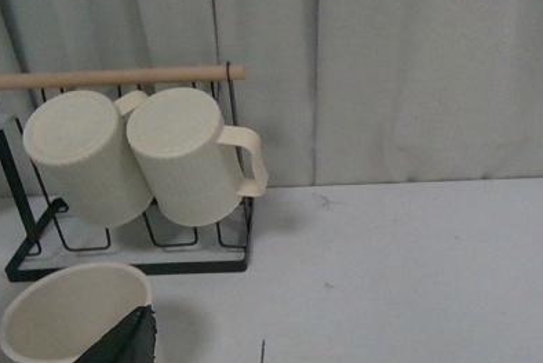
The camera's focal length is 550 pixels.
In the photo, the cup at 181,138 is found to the left of the gripper.
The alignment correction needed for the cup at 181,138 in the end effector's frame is 0.108 m left and 0.106 m down.
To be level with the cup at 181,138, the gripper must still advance 0.299 m.
